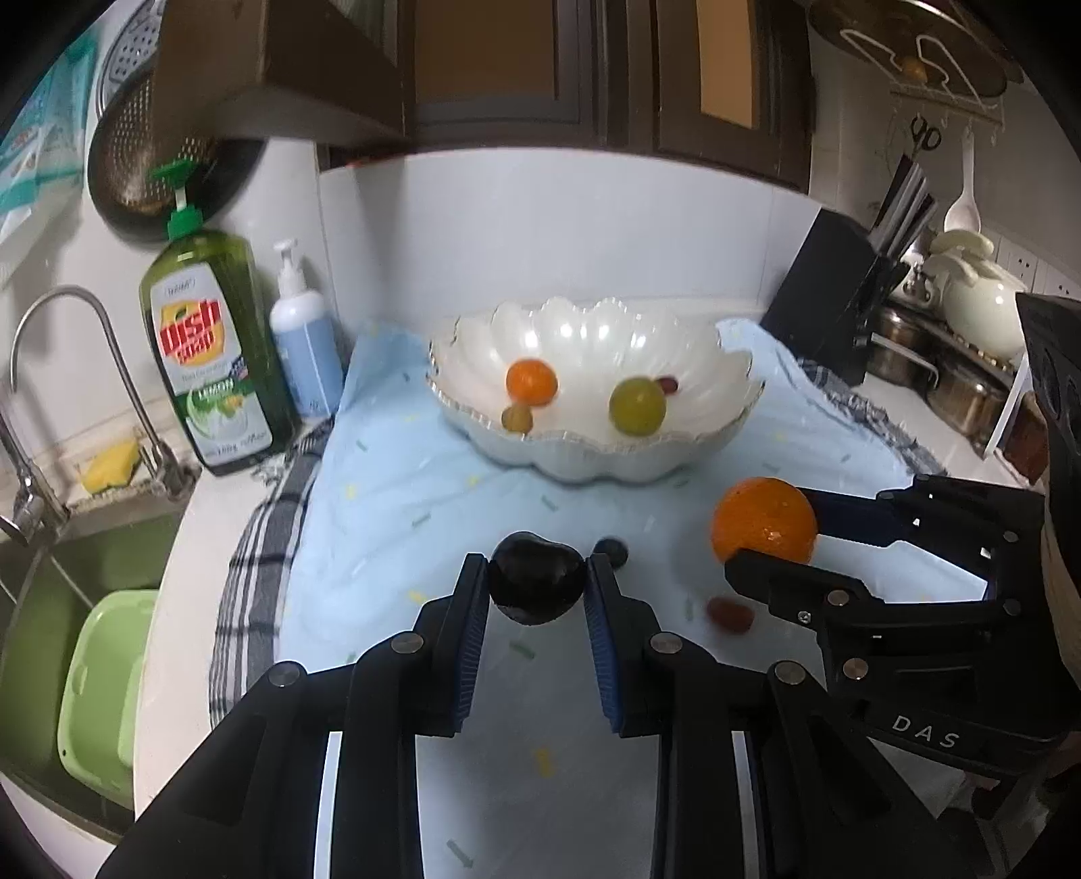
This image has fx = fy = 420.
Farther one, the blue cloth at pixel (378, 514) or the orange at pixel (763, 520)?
the blue cloth
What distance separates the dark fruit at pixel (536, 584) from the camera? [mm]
around 112 mm
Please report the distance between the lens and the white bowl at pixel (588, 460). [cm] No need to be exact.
around 25 cm
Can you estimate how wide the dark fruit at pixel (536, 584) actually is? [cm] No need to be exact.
around 3 cm
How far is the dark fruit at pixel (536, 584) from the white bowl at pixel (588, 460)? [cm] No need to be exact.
around 15 cm
